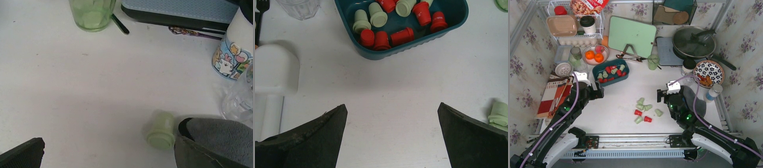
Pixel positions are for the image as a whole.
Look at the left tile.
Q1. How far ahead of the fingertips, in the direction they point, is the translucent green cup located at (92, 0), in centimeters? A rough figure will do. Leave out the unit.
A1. 25

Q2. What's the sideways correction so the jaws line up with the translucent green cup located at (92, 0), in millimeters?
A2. 18 left

